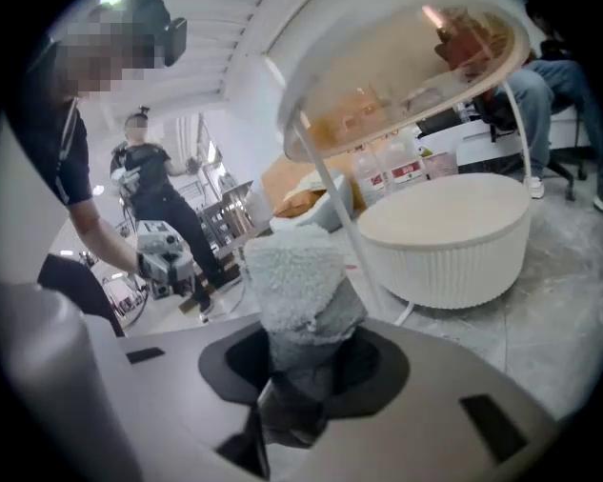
(1) Does the gap between the lens and the point at (269,111) exceed 390 centimetres?
Solution: No.
(2) Say how far the point at (337,162) is from the point at (291,198).
Solution: Around 64 centimetres.
(3) What's the straight distance from the point at (269,111) over to the point at (280,184)?
Solution: Around 107 centimetres.
(4) How far are the point at (307,176) and the point at (254,122) from each other?
Solution: Around 139 centimetres.
(5) Which is the closer of the two, the point at (254,122) or the point at (337,162)?
Solution: The point at (337,162).
